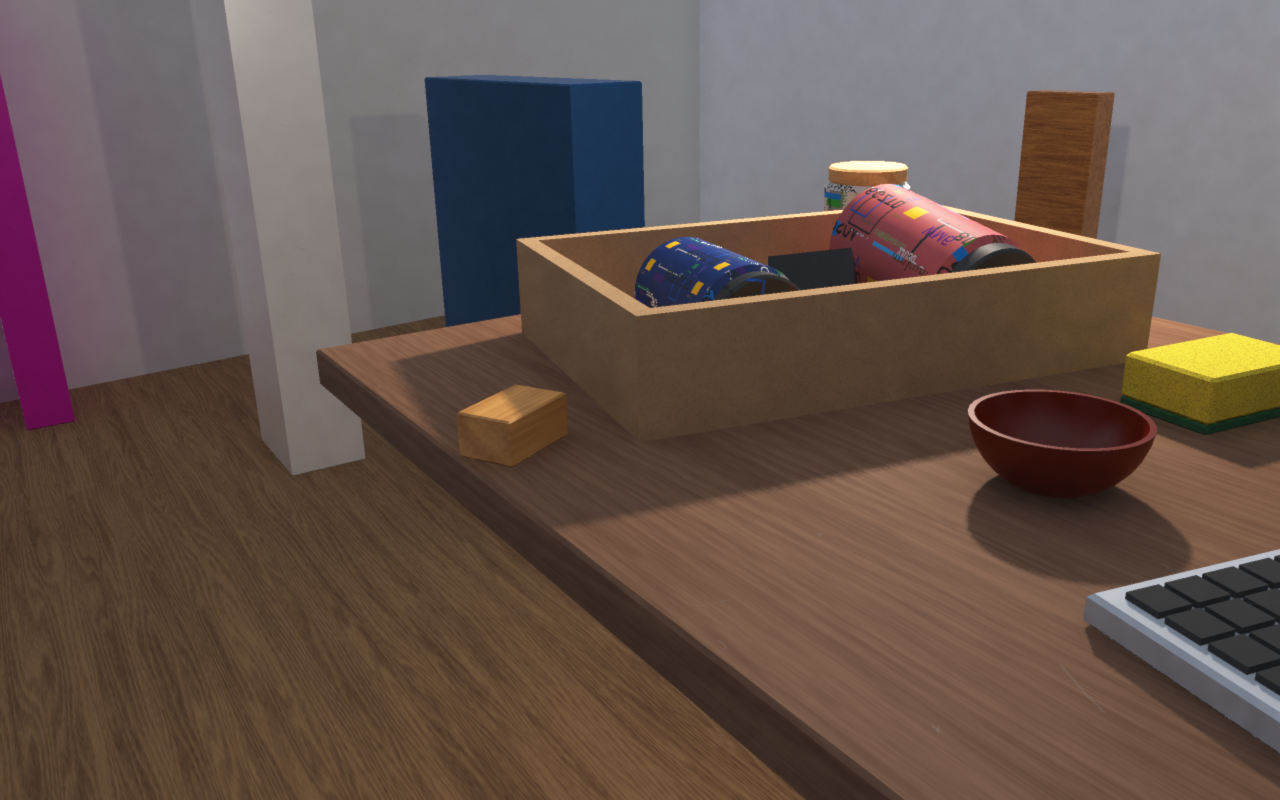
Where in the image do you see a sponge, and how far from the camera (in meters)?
(1206, 382), 0.581 meters

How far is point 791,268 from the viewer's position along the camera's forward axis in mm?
748

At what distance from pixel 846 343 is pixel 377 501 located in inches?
90.82

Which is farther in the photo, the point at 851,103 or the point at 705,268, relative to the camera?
the point at 851,103

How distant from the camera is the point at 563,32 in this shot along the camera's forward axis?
464.9cm

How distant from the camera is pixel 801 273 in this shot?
0.75 m

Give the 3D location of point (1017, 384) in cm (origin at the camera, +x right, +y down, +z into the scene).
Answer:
(24.8, -1.0, 68.0)

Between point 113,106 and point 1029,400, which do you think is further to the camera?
point 113,106

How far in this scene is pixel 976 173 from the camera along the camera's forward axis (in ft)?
13.47

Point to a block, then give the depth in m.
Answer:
(512, 425), 0.560 m

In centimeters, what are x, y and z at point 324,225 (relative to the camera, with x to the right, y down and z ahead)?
(-85.1, -47.0, 279.3)

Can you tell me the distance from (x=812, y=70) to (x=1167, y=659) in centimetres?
458.2

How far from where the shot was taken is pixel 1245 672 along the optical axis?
34.8 cm

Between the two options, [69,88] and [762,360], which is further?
[69,88]

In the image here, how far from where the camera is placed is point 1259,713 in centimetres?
33.4

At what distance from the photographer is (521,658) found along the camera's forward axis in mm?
2047

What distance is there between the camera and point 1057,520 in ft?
1.61

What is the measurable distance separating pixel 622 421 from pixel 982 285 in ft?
0.80

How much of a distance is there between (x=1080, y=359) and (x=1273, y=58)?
318.2 centimetres
